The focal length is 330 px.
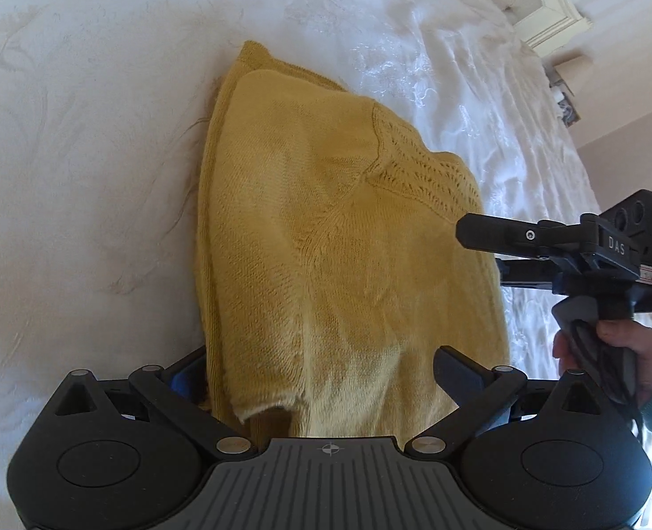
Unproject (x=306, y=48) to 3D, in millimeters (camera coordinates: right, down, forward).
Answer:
(-15, -155, 199)

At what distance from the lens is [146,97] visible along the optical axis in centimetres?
12.7

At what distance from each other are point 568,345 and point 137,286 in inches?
10.39

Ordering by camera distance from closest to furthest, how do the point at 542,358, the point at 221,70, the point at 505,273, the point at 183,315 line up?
1. the point at 183,315
2. the point at 221,70
3. the point at 505,273
4. the point at 542,358

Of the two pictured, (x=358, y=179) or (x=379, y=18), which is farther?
(x=379, y=18)

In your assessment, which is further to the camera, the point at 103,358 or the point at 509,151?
the point at 509,151

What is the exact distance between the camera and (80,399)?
0.07 metres

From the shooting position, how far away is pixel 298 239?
12.7cm

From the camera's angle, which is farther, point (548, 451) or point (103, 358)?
point (103, 358)

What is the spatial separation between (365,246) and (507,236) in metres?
0.07

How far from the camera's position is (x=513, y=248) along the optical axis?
0.455 feet

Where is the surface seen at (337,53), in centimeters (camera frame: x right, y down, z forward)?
(0.8, -16.3, 21.7)

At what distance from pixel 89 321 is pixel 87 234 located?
0.109 ft

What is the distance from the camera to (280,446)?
0.06 meters

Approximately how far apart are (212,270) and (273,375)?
0.138 ft

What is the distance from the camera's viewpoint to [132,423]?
6.0 centimetres

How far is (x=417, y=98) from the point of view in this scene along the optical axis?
0.27 metres

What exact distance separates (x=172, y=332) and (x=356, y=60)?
9.31 inches

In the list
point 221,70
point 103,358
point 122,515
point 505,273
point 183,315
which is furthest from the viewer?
point 505,273

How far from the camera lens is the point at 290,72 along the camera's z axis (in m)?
0.17

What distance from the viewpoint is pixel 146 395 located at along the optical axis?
74 millimetres

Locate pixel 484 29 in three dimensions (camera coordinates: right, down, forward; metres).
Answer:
(0.449, -0.676, 0.683)

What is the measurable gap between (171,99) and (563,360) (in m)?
0.30
